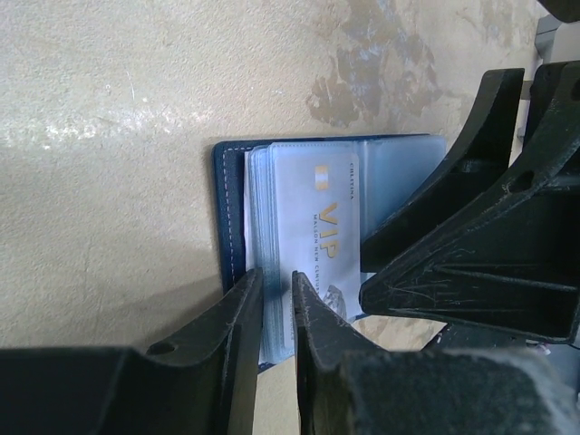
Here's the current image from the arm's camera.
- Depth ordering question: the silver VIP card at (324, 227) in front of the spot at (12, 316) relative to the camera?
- No
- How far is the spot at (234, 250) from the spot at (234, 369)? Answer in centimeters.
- 6.9 centimeters
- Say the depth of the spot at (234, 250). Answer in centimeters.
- 13.9 centimeters
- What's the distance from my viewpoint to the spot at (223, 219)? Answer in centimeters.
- 13.6 centimeters
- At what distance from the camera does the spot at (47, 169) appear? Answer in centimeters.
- 10.3 centimeters
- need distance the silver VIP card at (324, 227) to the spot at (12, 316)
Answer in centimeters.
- 11.6 centimeters
